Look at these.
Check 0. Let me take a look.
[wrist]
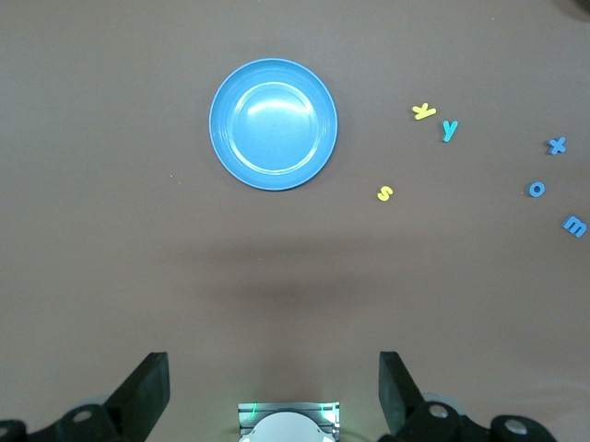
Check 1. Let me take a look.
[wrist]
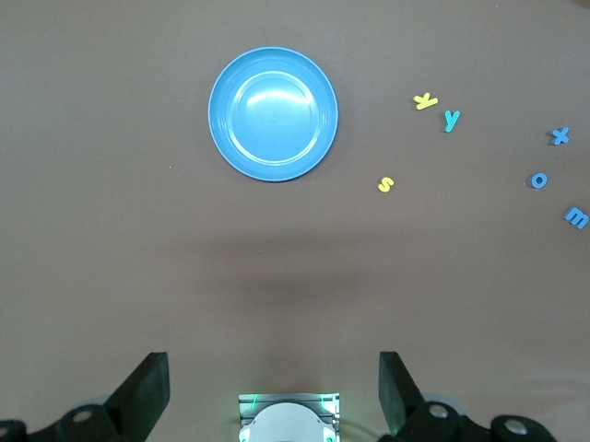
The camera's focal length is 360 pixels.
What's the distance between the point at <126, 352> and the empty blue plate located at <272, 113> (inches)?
20.0

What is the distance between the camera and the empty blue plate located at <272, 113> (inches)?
21.9

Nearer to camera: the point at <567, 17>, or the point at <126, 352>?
point at <567, 17>

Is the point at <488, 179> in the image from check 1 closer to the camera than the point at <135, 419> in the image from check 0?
no

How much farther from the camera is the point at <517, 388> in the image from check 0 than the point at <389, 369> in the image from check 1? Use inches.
21.2

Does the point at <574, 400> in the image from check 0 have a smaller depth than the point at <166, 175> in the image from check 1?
no

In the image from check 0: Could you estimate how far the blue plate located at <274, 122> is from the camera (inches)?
22.2

